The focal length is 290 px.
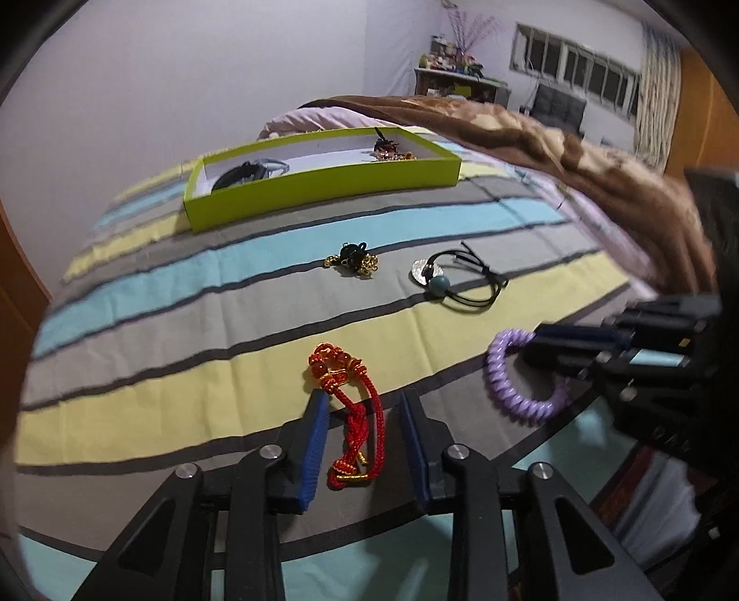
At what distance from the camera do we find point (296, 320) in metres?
0.16

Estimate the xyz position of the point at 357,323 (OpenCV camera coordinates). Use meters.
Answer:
(-0.007, 0.013, 0.156)

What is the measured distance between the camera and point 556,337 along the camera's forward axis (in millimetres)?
129

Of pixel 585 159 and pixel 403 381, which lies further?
pixel 585 159

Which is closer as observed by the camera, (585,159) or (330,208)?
(330,208)

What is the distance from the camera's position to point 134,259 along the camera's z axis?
0.633ft

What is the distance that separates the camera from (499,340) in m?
0.14

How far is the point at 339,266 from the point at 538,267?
0.16 metres

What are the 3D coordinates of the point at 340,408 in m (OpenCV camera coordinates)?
(-0.013, 0.048, 0.121)

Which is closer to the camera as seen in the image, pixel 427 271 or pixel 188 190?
pixel 427 271

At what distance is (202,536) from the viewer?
0.04m

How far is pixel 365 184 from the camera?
0.26 meters

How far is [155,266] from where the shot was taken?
18.6 centimetres

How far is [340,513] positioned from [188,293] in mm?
163

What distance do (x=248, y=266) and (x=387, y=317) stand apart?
0.10 metres

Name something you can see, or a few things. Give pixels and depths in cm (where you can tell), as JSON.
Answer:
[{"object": "blanket", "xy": [578, 152], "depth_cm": 58.7}, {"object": "red braided cord bracelet", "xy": [351, 417]}]

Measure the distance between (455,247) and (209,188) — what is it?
0.28m

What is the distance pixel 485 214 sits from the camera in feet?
0.84
